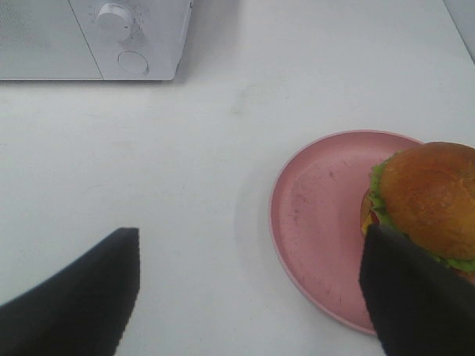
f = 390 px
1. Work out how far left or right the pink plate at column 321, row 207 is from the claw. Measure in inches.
right: 3.1 in
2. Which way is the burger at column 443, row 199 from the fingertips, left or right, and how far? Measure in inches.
right: 6.0 in
